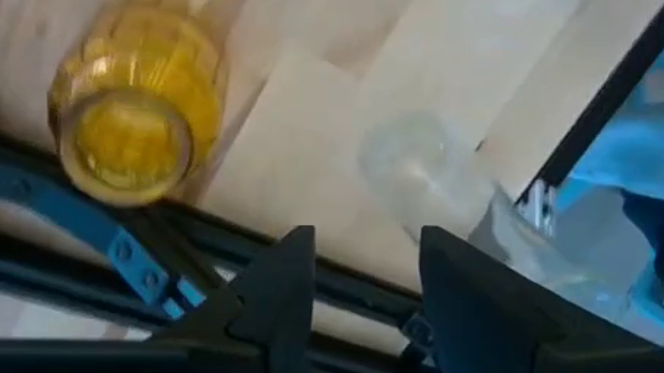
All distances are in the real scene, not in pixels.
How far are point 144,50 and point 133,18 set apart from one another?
53 millimetres

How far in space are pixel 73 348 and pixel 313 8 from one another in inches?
8.70

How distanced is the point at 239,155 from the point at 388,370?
7.36 inches

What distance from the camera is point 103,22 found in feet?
0.697

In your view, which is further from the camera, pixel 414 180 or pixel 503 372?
pixel 414 180

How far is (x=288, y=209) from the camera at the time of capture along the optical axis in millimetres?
282

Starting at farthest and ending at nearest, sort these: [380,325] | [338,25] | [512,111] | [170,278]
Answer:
1. [380,325]
2. [512,111]
3. [338,25]
4. [170,278]

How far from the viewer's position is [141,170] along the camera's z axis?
0.151 metres

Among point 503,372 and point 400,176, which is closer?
point 503,372

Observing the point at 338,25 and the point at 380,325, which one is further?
the point at 380,325

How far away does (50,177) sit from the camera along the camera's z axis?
0.705 ft

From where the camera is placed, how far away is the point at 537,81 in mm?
280

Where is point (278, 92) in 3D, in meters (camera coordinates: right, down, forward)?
(-0.028, -0.049, 0.247)

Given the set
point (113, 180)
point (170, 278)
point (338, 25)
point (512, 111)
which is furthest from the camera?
point (512, 111)

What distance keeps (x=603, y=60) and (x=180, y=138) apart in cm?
25.8

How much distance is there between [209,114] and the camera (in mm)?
176

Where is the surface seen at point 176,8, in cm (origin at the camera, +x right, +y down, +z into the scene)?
(-7.3, -8.4, 21.7)

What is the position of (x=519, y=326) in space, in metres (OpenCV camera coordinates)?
(0.025, 0.019, 0.064)

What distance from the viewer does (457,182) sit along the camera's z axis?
29.9 cm

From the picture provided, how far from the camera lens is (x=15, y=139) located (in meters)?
0.226

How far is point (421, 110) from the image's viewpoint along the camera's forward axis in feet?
0.889

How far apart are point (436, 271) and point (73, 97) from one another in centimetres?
12.3

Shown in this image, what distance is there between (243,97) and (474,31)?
131 mm
